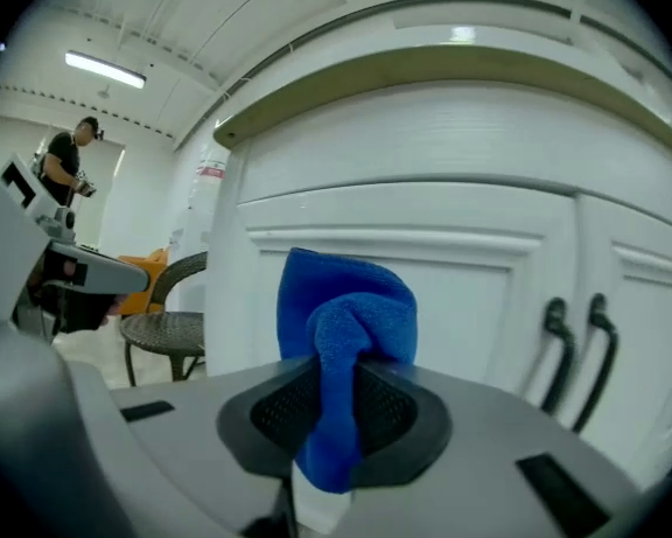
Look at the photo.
Please report the distance between the lens and the point at column 389, row 180. Roughly is fine.

106 mm

I'd like the distance from the camera to the point at column 483, row 170. Roughly is fine.

80 mm

How far away does the point at column 218, row 371 sit from the point where this was shot? Roughly is fine.

183 mm

For the point at column 345, row 315 and the point at column 224, row 356, which is farther from the camera?

the point at column 224, row 356

What's the camera's distance to the point at column 481, row 170? Roughly is fine.

80 mm

Give the 3D distance separating the point at column 345, row 315 and the point at column 481, row 170. Roughly is fine.

120 mm

